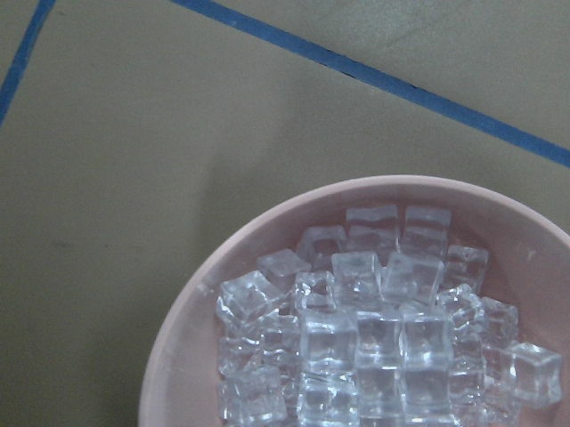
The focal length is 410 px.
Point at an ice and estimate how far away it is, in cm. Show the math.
Location: (357, 270)
Endpoints: (356, 252), (356, 308)
Span in pixels = 308 - 252 = 56 px
Actual span ≈ 2.6 cm
Depth = focal length × actual span / span in pixels = 410 × 2.6 / 56 = 19.0 cm
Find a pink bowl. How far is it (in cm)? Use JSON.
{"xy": [529, 248], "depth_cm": 17.5}
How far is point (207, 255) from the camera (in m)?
0.257
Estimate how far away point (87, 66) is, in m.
0.257
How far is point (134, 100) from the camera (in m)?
0.256
